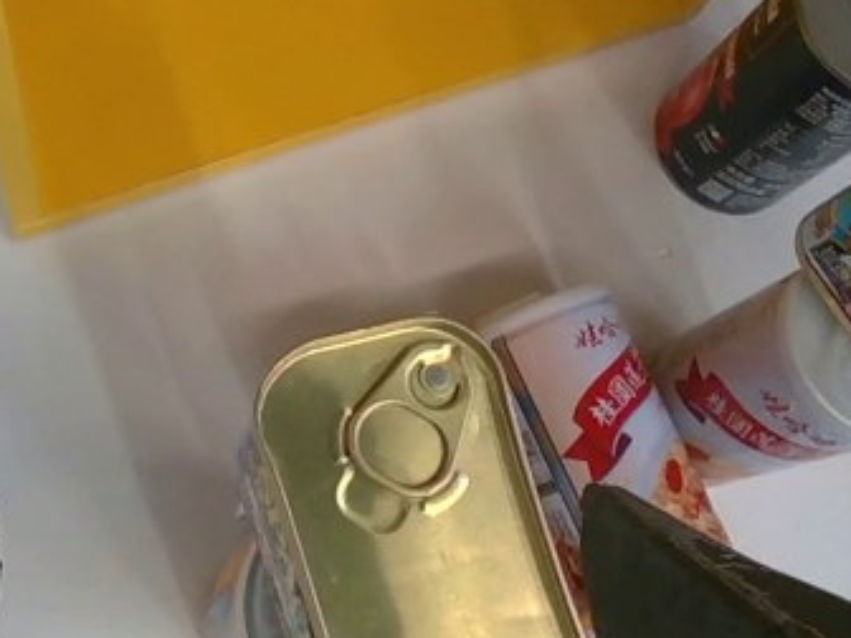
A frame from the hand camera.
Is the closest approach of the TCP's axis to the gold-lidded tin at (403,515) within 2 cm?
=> no
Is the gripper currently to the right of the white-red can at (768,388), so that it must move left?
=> no
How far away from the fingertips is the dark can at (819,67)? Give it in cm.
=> 32.0 cm
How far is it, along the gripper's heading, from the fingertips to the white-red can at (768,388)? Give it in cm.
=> 12.8 cm
